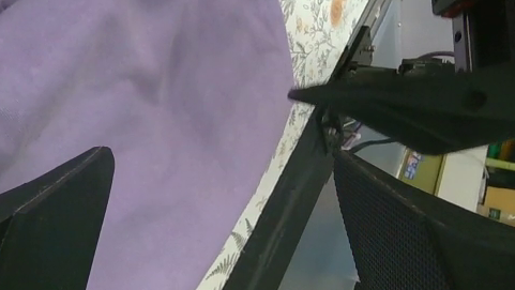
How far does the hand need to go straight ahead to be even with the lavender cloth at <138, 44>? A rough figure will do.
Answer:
0.08 m
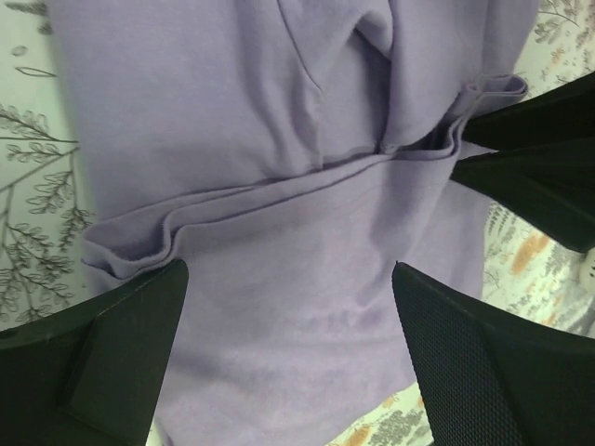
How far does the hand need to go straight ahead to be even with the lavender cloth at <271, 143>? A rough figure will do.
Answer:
0.04 m
